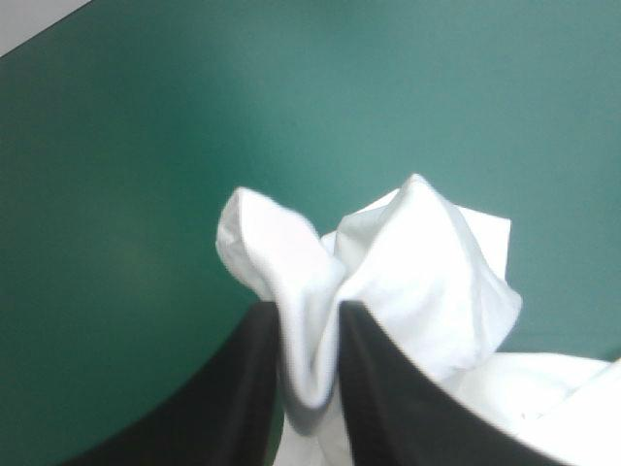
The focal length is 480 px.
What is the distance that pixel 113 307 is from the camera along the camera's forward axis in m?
0.300

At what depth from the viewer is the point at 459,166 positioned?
27.1 cm

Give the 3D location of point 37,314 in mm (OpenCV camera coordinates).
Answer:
(-173, 68, 312)

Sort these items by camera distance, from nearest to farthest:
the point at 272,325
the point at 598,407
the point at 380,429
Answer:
the point at 380,429, the point at 272,325, the point at 598,407

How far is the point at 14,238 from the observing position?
13.06 inches

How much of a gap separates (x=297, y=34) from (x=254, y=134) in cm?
7.4

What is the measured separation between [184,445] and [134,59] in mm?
335

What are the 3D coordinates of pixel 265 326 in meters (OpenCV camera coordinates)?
(-0.009, 0.025, 0.100)

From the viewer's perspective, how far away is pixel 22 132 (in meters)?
0.355

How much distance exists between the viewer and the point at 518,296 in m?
0.245

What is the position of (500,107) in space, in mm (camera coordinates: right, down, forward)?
(110, -58, 274)

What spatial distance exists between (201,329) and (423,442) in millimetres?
236

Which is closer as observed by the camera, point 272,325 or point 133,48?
point 272,325

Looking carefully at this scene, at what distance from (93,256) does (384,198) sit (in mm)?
190

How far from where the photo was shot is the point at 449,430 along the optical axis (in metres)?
0.066

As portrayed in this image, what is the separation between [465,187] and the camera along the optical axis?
267mm

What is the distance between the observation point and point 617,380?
0.215 meters

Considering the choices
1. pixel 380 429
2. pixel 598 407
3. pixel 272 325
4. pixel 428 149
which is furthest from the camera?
pixel 428 149

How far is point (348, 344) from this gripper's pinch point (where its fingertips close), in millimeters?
23

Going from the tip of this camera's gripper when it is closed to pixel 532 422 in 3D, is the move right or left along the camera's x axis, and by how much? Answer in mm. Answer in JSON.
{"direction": "right", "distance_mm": 99}

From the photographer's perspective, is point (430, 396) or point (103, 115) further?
point (103, 115)

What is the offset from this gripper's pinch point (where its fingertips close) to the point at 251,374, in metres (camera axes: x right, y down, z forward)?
(-0.011, -0.003, -0.037)

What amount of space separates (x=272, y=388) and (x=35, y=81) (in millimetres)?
352

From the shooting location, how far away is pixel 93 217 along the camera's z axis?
321mm

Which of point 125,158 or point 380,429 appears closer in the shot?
point 380,429

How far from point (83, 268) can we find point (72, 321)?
0.034 m

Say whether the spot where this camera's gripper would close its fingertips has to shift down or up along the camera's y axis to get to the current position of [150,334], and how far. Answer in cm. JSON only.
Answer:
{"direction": "down", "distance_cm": 4.4}
